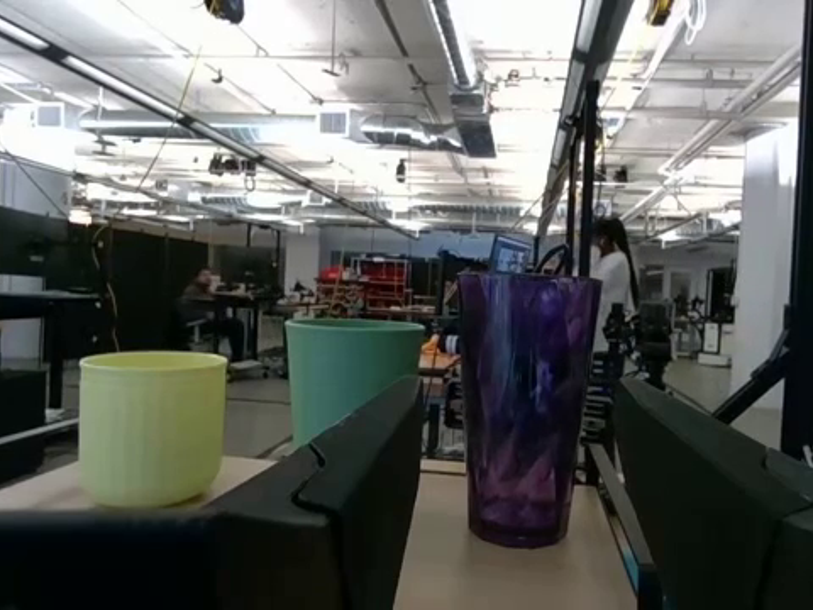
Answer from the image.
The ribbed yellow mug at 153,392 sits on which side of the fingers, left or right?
left
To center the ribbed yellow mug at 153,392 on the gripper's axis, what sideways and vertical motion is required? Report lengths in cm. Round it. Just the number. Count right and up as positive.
(-21, -10)
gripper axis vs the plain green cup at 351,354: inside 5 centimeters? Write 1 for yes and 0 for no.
0
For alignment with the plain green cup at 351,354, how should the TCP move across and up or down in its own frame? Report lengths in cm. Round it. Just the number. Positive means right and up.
(-8, -7)
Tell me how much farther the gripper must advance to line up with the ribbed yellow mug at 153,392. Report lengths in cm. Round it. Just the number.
20
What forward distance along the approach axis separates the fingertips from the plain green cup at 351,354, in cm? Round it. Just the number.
18
